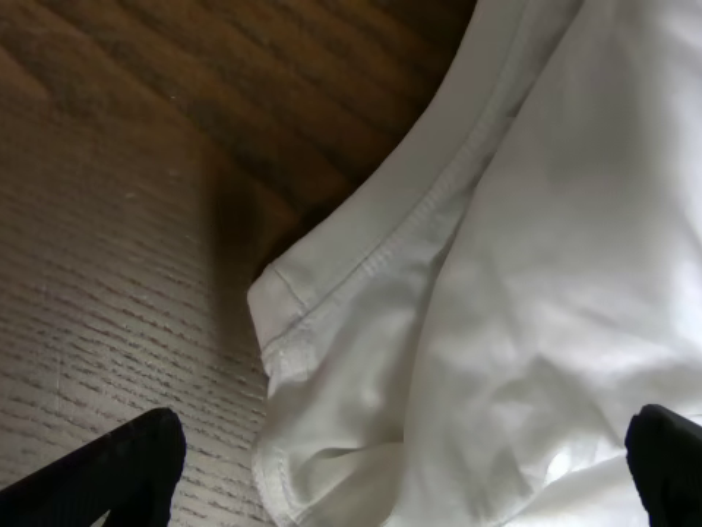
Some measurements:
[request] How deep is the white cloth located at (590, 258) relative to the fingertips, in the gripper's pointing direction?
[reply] approximately 7.6 cm
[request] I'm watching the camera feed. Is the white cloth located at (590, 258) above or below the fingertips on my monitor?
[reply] above
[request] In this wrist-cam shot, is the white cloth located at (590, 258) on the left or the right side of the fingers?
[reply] right
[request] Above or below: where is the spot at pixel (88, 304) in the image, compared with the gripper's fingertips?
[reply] above
